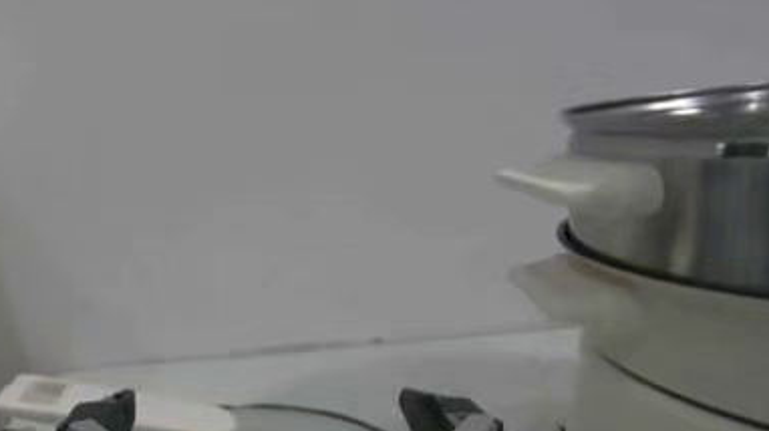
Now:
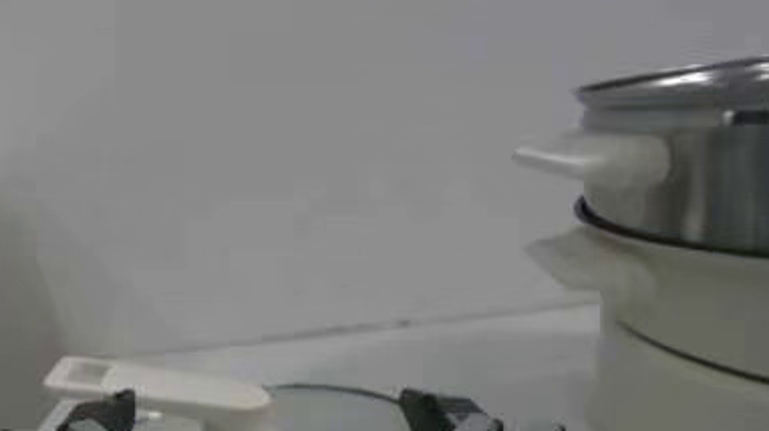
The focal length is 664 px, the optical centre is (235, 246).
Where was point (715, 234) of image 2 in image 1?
[704, 269]
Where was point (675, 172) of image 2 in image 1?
[667, 203]
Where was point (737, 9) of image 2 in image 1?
[717, 36]
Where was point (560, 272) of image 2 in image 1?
[543, 301]
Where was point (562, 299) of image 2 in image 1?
[536, 321]
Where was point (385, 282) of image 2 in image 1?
[358, 300]
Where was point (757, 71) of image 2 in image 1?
[746, 99]
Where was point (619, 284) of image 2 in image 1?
[603, 317]
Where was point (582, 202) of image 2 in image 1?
[566, 228]
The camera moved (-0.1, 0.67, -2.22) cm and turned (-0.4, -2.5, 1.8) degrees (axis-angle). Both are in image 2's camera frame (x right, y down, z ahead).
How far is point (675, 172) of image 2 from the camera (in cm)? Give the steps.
Same point in image 1: (667, 203)
Lens distortion: small
With the camera's turn undone = (667, 203) rotated by (0.4, 2.5, -1.8) degrees = (708, 183)
Disparity in x = 708 - 675 = 33 px
Pixels from centre = 708 - 235 = 473 px
Depth = (focal length · move right - pixels from centre · move ahead) / disparity = (664 · (-0.1) - 473 · (-2.22)) / 33 = (-66.4 - (-1050.06)) / 33 = 983.66 / 33 = 29.8 cm
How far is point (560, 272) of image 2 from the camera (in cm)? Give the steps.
Same point in image 1: (543, 301)
Lens distortion: small
With the camera's turn undone = (543, 301) rotated by (0.4, 2.5, -1.8) degrees = (580, 287)
Disparity in x = 580 - 560 = 20 px
Pixels from centre = 580 - 235 = 345 px
Depth = (focal length · move right - pixels from centre · move ahead) / disparity = (664 · (-0.1) - 345 · (-2.22)) / 20 = (-66.4 - (-765.9)) / 20 = 699.5 / 20 = 35.0 cm
